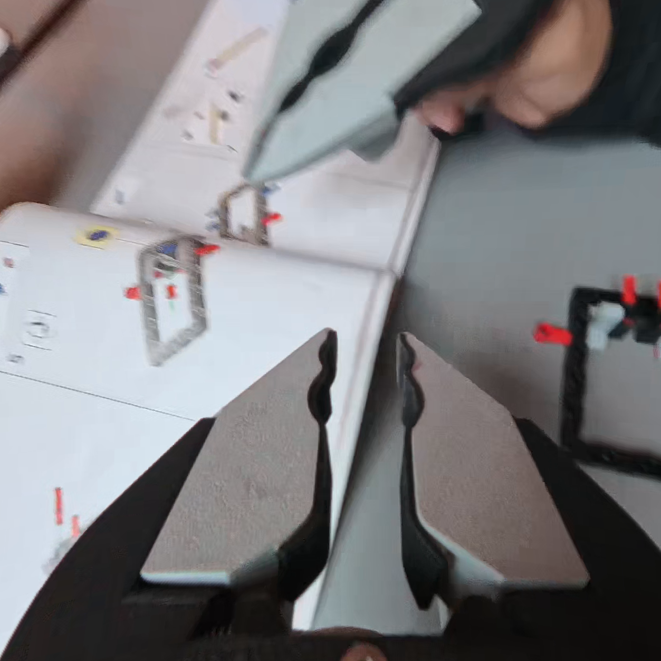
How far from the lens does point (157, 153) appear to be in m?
0.30

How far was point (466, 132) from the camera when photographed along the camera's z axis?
0.27 metres

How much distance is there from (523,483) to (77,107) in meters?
0.38

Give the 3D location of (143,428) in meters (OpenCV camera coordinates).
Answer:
(-0.082, 0.045, 0.195)

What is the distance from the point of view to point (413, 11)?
0.16 m

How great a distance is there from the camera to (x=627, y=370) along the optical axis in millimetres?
191

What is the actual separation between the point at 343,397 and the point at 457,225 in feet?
0.41

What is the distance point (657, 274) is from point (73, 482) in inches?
11.94

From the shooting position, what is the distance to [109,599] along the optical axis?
0.06 metres

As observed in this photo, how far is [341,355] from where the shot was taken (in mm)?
187

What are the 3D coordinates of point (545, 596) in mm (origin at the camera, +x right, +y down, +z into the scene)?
(31, 39, 55)

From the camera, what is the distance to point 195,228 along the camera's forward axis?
0.26m

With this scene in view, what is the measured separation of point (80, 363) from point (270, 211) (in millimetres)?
129

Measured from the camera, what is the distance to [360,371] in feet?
0.60

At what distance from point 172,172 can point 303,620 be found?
262 mm

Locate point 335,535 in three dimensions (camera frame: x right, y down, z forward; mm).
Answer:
(3, 91, 178)

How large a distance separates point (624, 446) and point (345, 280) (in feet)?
0.48

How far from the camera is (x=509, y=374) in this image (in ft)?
0.65
